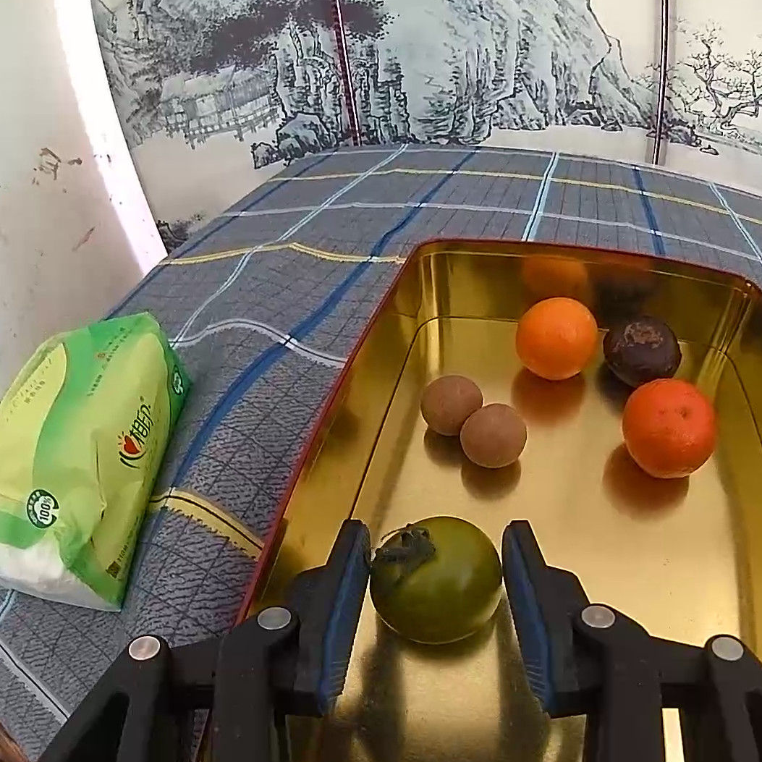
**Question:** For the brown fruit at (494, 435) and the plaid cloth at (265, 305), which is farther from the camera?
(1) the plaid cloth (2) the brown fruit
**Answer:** 1

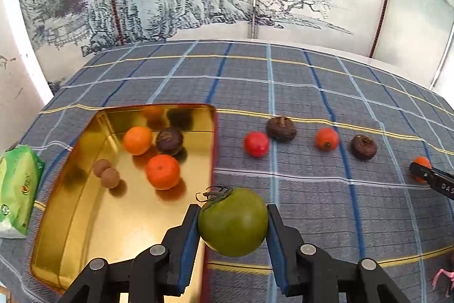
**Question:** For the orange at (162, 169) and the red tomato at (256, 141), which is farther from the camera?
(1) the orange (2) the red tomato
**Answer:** 2

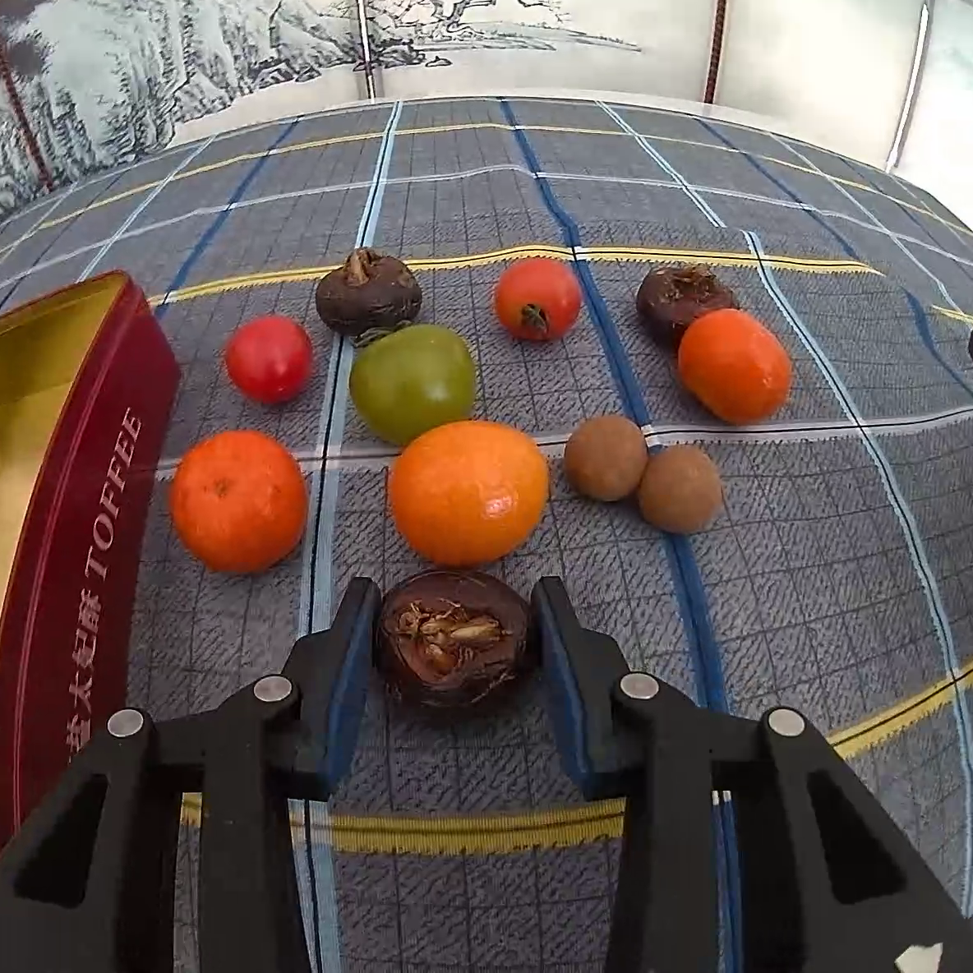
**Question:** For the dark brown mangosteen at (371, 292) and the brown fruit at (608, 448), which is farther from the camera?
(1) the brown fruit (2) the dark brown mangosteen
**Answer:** 2

